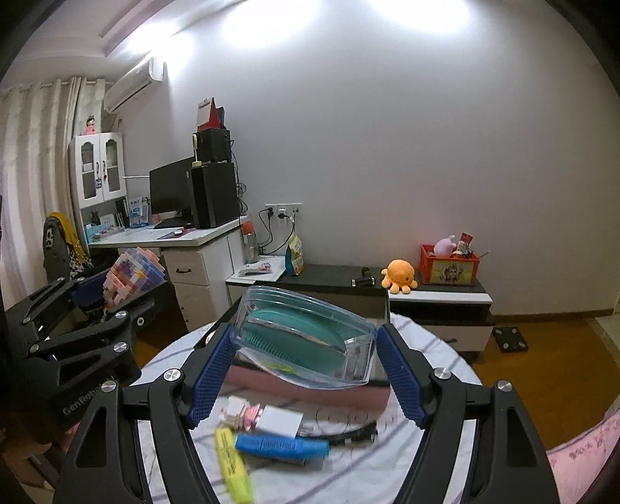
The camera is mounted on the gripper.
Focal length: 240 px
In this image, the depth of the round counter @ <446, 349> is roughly 13 inches.
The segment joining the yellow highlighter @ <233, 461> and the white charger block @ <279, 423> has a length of 3 inches.
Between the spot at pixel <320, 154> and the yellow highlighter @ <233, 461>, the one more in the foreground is the yellow highlighter @ <233, 461>.
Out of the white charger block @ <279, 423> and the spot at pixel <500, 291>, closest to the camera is the white charger block @ <279, 423>.
